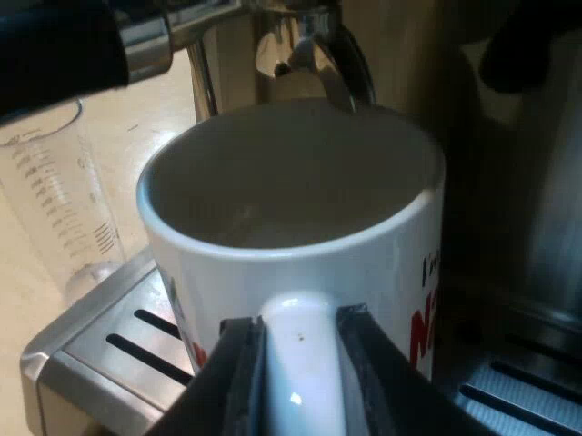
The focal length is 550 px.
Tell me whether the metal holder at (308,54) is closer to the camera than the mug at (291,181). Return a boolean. true
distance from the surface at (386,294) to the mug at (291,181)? about 6.5 centimetres
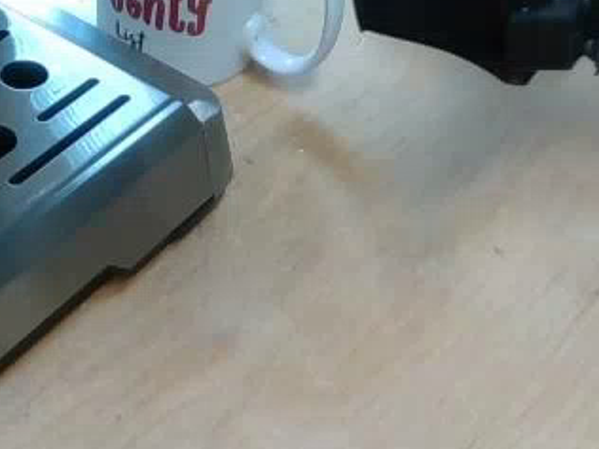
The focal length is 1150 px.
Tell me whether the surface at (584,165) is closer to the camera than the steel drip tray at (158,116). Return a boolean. false
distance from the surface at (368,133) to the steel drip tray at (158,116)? about 13.4 centimetres
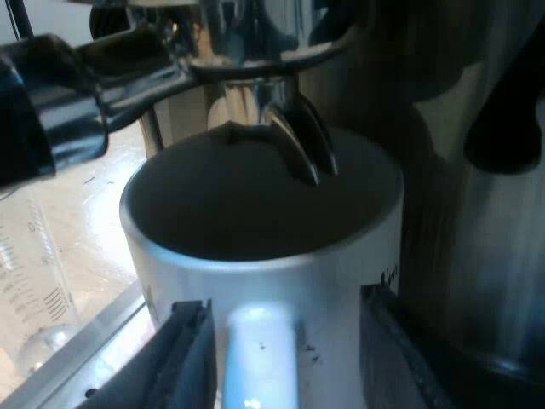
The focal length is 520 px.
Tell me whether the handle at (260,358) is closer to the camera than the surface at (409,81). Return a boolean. true
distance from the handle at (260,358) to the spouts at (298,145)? about 5.5 centimetres
